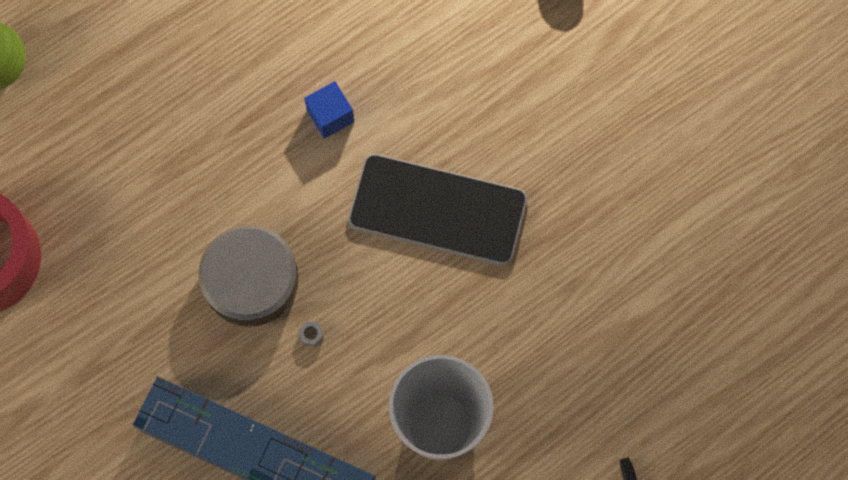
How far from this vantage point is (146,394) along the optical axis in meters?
1.356

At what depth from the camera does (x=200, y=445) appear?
1.307m

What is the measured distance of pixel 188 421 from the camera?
4.307 feet

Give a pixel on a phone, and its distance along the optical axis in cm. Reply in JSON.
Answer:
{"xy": [438, 210], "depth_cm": 139.4}

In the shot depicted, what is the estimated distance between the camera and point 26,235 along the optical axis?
1.346m

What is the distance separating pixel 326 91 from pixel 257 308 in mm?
208

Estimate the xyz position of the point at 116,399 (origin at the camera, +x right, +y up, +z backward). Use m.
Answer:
(-0.267, -0.138, -1.355)

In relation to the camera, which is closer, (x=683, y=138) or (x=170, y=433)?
(x=170, y=433)

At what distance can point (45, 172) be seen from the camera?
1.412m

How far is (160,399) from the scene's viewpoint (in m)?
1.318

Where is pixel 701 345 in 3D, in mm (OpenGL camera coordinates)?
(243, -92, -1369)

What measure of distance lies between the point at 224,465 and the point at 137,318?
6.44 inches

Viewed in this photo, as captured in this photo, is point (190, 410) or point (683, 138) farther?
point (683, 138)

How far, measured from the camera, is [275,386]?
4.457 feet

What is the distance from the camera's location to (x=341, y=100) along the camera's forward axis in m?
1.397

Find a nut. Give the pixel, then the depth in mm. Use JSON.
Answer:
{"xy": [305, 329], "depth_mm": 1365}

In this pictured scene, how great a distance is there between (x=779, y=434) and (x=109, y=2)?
2.376 ft

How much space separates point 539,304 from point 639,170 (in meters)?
0.156
